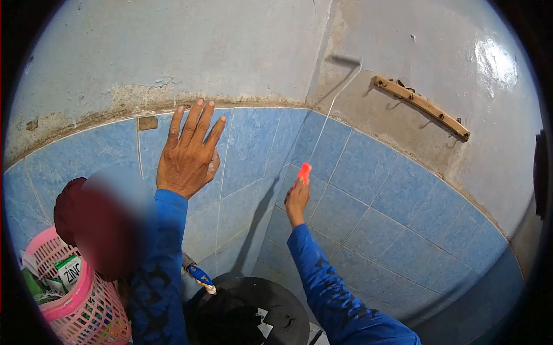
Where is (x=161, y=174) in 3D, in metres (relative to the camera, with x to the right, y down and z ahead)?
(-0.187, 0.001, 0.248)

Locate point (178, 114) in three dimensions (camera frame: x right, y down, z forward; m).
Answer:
(-0.149, -0.091, 0.232)

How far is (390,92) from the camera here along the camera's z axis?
19.01 inches

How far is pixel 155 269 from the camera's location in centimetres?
16.9

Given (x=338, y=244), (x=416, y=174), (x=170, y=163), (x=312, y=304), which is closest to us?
(x=170, y=163)

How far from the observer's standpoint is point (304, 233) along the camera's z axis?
0.470 meters

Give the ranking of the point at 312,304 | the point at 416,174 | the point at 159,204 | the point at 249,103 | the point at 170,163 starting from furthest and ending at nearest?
the point at 416,174 > the point at 249,103 > the point at 312,304 > the point at 170,163 > the point at 159,204

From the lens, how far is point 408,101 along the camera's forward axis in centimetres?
45.5

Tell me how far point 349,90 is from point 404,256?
2.461 feet

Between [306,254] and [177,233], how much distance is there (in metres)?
0.311

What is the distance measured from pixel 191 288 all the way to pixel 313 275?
0.442 meters

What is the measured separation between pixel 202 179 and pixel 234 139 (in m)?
0.141

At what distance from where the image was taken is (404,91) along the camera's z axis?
1.465ft

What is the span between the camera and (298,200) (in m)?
0.526

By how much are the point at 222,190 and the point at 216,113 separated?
21.4cm

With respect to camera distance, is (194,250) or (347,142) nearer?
(194,250)

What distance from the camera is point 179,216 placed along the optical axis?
25.0 centimetres

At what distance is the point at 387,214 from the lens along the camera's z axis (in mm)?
608

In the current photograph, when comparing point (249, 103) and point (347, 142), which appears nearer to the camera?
point (249, 103)

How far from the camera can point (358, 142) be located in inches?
23.48

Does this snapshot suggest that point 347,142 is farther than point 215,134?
Yes

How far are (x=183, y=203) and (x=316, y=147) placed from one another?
0.552 m

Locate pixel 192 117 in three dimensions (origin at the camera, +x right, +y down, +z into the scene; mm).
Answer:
(-133, -90, 251)
